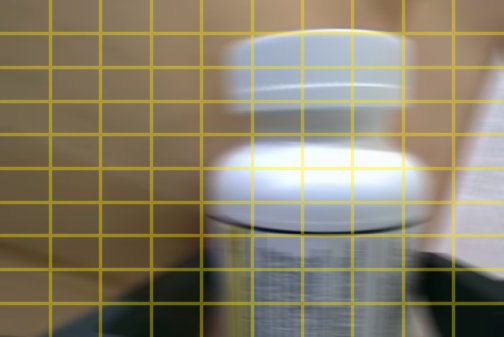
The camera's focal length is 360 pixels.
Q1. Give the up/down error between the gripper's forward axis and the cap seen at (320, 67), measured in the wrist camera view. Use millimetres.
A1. 57 mm up

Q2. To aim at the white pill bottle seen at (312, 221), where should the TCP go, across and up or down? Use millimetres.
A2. 3 mm left, 24 mm up

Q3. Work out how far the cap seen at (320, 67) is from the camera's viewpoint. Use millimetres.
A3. 79 mm

